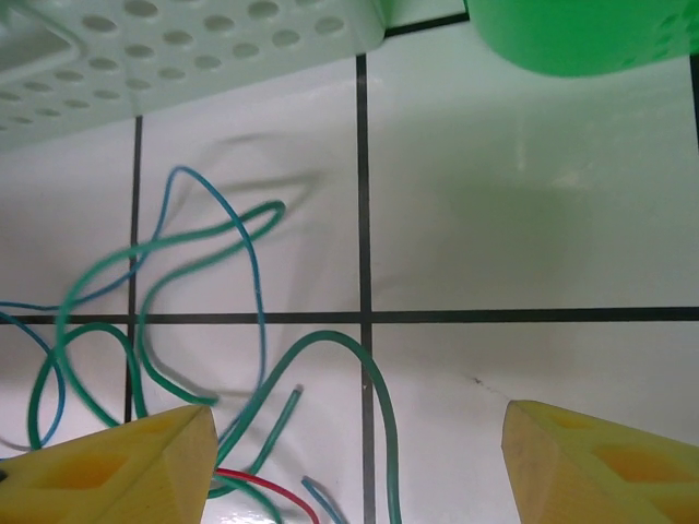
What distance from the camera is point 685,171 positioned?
12.0cm

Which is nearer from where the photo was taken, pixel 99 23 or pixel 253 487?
pixel 99 23

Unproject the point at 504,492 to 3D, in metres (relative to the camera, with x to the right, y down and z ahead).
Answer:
(0.046, 0.067, 0.126)

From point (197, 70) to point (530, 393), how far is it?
152mm

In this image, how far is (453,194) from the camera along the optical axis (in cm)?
13.9

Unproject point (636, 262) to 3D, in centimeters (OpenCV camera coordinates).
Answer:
(8.2, -0.1, 12.1)

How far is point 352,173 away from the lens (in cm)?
15.1

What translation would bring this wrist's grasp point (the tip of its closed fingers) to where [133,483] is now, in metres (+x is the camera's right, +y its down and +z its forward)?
(-0.034, -0.003, -0.031)

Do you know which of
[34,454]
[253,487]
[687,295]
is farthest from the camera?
[253,487]

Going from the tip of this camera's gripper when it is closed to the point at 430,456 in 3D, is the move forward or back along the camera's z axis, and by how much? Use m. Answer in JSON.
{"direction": "forward", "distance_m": 0.041}

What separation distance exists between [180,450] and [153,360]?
0.103m

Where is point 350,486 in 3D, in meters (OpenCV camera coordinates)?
(0.000, 0.072, 0.141)

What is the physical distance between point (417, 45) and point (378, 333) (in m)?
0.099

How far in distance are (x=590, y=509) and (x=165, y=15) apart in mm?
148

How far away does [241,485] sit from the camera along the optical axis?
150mm

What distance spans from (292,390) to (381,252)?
57 millimetres

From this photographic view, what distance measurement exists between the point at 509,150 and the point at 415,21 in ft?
0.186

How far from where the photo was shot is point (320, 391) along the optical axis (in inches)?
5.78

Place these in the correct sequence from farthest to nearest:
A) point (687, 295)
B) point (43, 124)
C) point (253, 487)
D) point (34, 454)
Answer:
1. point (43, 124)
2. point (253, 487)
3. point (687, 295)
4. point (34, 454)

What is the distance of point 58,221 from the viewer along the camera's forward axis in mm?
192

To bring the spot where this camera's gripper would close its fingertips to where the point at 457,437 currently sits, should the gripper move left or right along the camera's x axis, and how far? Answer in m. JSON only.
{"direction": "right", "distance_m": 0.031}

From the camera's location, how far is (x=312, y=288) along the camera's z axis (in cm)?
15.1

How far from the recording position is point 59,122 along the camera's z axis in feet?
0.582

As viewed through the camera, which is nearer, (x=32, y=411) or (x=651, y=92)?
(x=651, y=92)

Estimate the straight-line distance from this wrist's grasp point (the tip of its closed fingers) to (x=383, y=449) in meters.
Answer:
0.052

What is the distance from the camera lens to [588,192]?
0.417ft

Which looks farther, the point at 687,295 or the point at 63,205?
the point at 63,205
